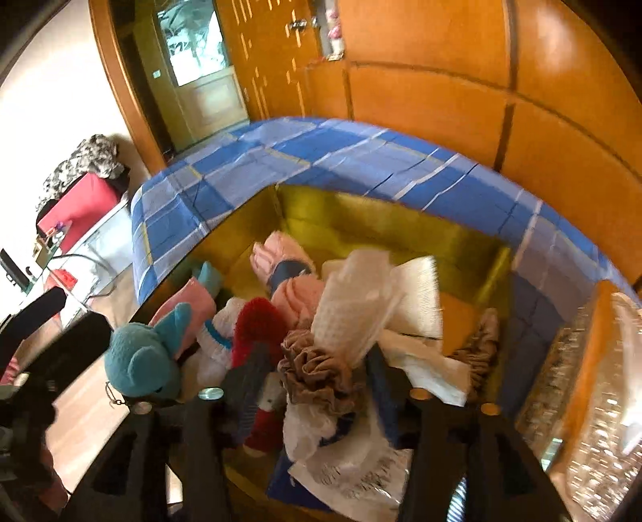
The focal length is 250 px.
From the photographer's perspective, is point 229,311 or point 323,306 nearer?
point 323,306

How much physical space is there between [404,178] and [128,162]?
64.05 inches

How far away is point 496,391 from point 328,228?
0.234 metres

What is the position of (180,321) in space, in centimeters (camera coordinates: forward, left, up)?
(15.9, 9.8, -2.9)

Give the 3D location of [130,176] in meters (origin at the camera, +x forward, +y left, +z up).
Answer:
(1.145, 1.190, 0.672)

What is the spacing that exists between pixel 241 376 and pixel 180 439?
34 millimetres

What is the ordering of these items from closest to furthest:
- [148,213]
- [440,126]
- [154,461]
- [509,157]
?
[154,461] < [509,157] < [440,126] < [148,213]

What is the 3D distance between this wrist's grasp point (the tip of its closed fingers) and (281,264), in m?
0.082

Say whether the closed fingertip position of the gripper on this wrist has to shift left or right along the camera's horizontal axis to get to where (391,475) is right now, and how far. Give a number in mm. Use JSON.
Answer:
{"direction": "right", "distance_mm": 34}

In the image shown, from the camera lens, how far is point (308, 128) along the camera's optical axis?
0.526 metres

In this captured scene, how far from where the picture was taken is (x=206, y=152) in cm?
56.4

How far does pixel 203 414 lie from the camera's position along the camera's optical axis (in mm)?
63

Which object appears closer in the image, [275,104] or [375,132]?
[375,132]

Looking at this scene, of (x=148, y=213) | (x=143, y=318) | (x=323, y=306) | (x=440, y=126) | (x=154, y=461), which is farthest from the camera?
(x=148, y=213)

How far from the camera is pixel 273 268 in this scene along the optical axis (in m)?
0.189

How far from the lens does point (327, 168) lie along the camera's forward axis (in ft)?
1.226

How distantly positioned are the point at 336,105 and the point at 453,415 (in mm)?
698

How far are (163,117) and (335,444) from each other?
11.247 ft

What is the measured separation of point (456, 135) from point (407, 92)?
0.133 metres

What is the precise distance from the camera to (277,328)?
0.474ft

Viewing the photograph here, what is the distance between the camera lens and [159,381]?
140mm

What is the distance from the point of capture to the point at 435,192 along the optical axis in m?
0.294

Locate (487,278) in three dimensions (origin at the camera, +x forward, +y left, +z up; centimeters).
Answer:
(19.6, -16.6, 0.3)

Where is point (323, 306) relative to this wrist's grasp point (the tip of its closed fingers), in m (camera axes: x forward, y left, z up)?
(-0.015, -0.002, 0.025)

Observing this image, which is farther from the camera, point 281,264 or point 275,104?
point 275,104

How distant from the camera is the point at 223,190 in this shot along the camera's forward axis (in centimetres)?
38.9

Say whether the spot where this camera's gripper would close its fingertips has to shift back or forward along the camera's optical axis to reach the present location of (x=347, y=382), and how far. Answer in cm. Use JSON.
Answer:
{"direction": "back", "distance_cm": 2.5}
